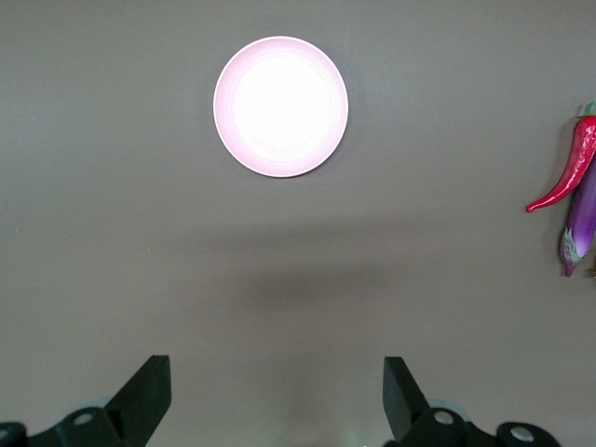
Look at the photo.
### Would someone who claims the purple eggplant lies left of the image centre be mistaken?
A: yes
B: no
A

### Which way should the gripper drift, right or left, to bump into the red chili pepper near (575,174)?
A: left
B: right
B

